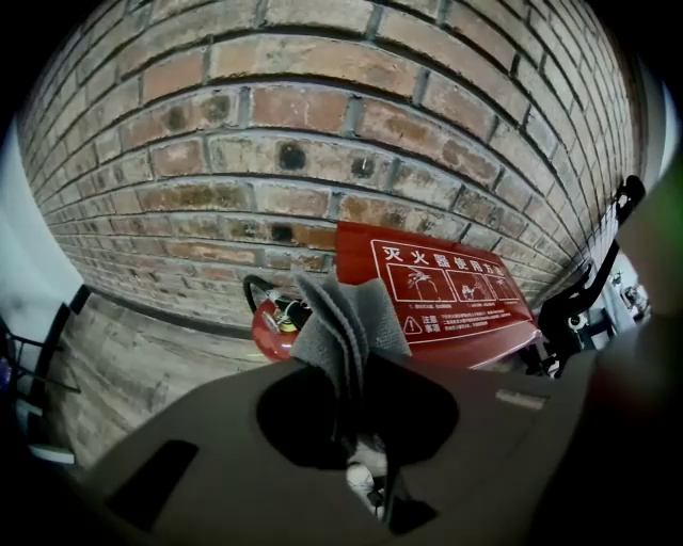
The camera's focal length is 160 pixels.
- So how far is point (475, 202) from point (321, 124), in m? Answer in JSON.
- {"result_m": 0.260}
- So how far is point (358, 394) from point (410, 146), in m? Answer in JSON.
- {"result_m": 0.250}
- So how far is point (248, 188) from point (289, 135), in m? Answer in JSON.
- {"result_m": 0.089}
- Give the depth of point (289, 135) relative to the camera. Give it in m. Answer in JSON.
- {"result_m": 0.146}
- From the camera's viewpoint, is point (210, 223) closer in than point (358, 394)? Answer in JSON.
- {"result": false}
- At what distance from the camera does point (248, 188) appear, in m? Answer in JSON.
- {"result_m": 0.186}
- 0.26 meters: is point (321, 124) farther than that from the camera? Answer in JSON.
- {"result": false}
